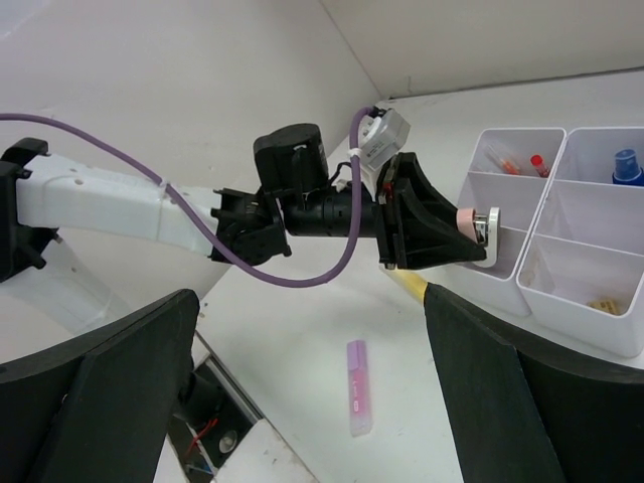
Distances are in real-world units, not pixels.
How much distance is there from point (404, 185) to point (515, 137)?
0.16 meters

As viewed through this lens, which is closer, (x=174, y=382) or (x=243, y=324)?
(x=174, y=382)

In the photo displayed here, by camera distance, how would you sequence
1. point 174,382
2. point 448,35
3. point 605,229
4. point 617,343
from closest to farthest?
point 174,382
point 617,343
point 605,229
point 448,35

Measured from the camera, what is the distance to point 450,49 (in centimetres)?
78.3

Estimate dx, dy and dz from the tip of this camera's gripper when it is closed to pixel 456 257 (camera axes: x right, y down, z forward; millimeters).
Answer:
(139, -6, 252)

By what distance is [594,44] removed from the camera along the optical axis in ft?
1.97

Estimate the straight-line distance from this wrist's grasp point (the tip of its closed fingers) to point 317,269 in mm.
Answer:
537

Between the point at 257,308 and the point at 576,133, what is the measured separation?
1.780 feet

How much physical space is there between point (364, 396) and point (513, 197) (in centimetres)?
28.1

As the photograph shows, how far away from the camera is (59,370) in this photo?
74 millimetres

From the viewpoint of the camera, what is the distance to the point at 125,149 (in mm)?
757

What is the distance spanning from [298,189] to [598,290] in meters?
0.30

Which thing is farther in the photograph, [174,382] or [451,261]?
[451,261]

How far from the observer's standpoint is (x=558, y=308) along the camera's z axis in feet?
1.16

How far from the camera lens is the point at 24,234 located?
0.37m

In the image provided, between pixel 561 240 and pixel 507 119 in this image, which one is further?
pixel 507 119

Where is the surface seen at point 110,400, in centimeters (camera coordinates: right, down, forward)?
(-4.8, 3.5, 8.9)

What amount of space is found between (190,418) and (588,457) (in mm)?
597

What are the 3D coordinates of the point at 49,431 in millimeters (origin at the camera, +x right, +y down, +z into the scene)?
(-49, 33, 70)

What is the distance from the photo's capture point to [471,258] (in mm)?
399

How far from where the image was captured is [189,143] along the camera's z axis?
817 millimetres

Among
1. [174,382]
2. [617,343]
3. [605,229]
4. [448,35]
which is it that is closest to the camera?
[174,382]

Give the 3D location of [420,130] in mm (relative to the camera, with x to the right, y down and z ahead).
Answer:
(193, -229, 795)

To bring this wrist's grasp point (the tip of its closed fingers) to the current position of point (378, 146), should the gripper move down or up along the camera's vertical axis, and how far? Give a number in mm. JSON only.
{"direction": "up", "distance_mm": 102}

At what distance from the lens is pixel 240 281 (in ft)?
2.64

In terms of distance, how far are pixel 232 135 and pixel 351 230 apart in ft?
1.91

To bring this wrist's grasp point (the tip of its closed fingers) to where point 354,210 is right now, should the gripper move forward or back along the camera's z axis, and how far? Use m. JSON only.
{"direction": "forward", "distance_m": 0.221}
